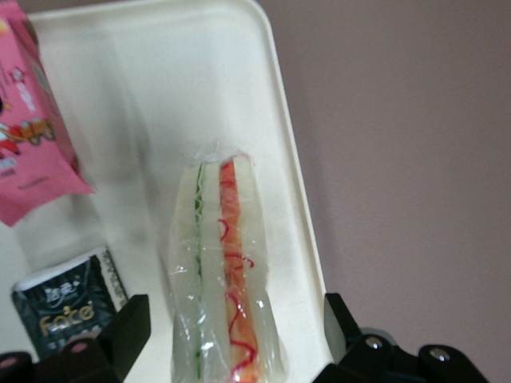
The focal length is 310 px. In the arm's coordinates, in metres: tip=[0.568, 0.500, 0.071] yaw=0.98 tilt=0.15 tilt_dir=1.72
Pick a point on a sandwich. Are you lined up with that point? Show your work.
Sandwich: at (223, 271)
Where the gripper would land: (239, 297)
Error right in the picture ≈ -0.008 m
Error up in the picture ≈ 0.015 m
Picture right, in the arm's axes = (cos(yaw), sin(yaw)) = (cos(0.98), sin(0.98)) = (0.557, 0.830)
Picture up, in the arm's axes = (-sin(yaw), cos(yaw)) = (-0.830, 0.557)
Move = error right · picture right + error up · picture up = -0.008 · (0.557, 0.830) + 0.015 · (-0.830, 0.557) = (-0.017, 0.002) m
Goal = tip + move = (0.568, 0.500) + (-0.017, 0.002) = (0.551, 0.502) m
Length of the move = √((-0.017)² + 0.002²) = 0.017 m
Lined up (within 0.02 m)? 0.017 < 0.02, so yes
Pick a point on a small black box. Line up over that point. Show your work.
Small black box: at (60, 311)
Where the gripper would land: (239, 297)
Error right in the picture ≈ -0.109 m
Error up in the picture ≈ -0.019 m
Picture right, in the arm's axes = (cos(yaw), sin(yaw)) = (cos(0.98), sin(0.98)) = (0.557, 0.830)
Picture up, in the arm's axes = (-sin(yaw), cos(yaw)) = (-0.830, 0.557)
Move = error right · picture right + error up · picture up = -0.109 · (0.557, 0.830) + (-0.019) · (-0.830, 0.557) = (-0.045, -0.101) m
Goal = tip + move = (0.568, 0.500) + (-0.045, -0.101) = (0.523, 0.399) m
Length of the move = √((-0.045)² + (-0.101)²) = 0.111 m
Lined up before moving (within 0.02 m)? 0.111 ≥ 0.02, so no
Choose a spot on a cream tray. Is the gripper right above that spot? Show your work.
Cream tray: at (160, 79)
Where the gripper would land: (239, 297)
Error right in the picture ≈ -0.050 m
Error up in the picture ≈ 0.132 m
Picture right, in the arm's axes = (cos(yaw), sin(yaw)) = (cos(0.98), sin(0.98)) = (0.557, 0.830)
Picture up, in the arm's axes = (-sin(yaw), cos(yaw)) = (-0.830, 0.557)
Move = error right · picture right + error up · picture up = -0.050 · (0.557, 0.830) + 0.132 · (-0.830, 0.557) = (-0.137, 0.032) m
Goal = tip + move = (0.568, 0.500) + (-0.137, 0.032) = (0.431, 0.532) m
Length of the move = √((-0.137)² + 0.032²) = 0.141 m
Lined up (within 0.02 m)? 0.141 ≥ 0.02, so no
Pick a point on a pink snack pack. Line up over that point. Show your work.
Pink snack pack: at (32, 128)
Where the gripper would land: (239, 297)
Error right in the picture ≈ -0.116 m
Error up in the picture ≈ 0.092 m
Picture right, in the arm's axes = (cos(yaw), sin(yaw)) = (cos(0.98), sin(0.98)) = (0.557, 0.830)
Picture up, in the arm's axes = (-sin(yaw), cos(yaw)) = (-0.830, 0.557)
Move = error right · picture right + error up · picture up = -0.116 · (0.557, 0.830) + 0.092 · (-0.830, 0.557) = (-0.141, -0.045) m
Goal = tip + move = (0.568, 0.500) + (-0.141, -0.045) = (0.427, 0.455) m
Length of the move = √((-0.141)² + (-0.045)²) = 0.148 m
Lined up before moving (within 0.02 m)? 0.148 ≥ 0.02, so no
